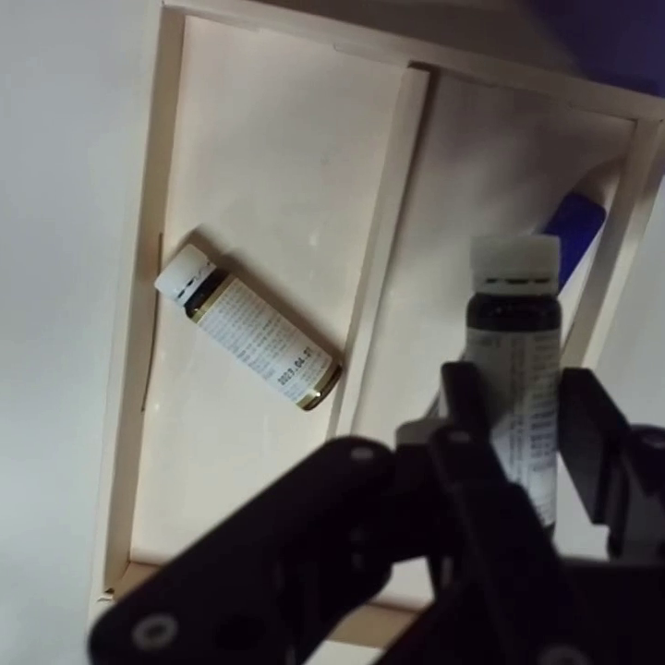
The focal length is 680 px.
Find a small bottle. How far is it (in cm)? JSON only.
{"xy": [249, 329], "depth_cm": 26.0}
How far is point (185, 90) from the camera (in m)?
0.25
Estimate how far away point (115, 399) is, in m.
0.27
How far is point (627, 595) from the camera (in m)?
0.09
